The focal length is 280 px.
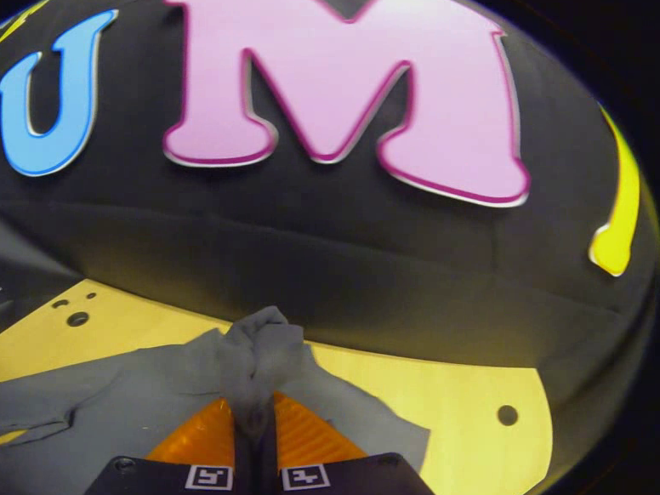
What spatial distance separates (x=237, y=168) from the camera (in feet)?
0.81

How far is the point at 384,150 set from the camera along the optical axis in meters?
0.23

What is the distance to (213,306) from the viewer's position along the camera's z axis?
42.2 centimetres

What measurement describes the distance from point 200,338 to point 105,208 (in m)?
0.28

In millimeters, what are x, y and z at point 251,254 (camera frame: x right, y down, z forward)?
(-96, 10, 323)

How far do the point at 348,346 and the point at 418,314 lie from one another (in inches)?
5.89

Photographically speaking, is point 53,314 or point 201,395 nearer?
point 201,395

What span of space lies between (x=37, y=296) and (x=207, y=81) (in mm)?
773

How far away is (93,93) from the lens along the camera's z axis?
0.580ft

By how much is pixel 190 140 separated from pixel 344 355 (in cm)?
41.2

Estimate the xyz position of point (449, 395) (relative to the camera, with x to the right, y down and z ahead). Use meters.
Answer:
(0.221, 0.256, 0.360)

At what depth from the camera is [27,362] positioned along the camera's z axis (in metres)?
0.20

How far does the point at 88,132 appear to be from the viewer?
8.16 inches

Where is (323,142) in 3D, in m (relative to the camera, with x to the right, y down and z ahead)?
(0.000, -0.104, 0.225)

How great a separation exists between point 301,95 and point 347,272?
0.22m

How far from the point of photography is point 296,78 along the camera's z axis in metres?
0.19

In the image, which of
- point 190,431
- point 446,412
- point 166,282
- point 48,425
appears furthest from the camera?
point 166,282

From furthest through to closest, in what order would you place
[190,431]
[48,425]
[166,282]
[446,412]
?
[166,282], [446,412], [48,425], [190,431]

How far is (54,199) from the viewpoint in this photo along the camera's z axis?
28.1cm

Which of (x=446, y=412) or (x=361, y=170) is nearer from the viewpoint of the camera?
(x=361, y=170)

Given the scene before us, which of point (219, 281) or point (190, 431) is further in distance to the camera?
point (219, 281)

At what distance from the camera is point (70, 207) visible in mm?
293

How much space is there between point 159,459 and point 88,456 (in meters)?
0.28
